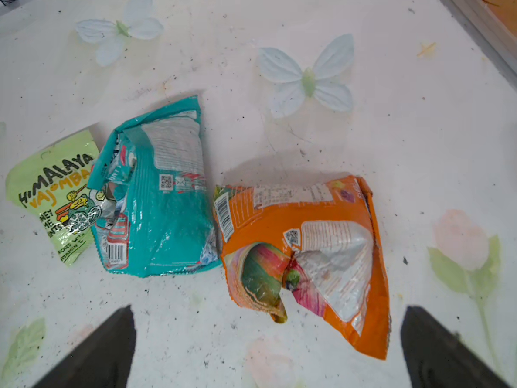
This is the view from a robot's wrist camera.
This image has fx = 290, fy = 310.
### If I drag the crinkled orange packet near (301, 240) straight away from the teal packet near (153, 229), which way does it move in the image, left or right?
right

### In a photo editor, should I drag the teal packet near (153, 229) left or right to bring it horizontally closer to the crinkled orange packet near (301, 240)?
right

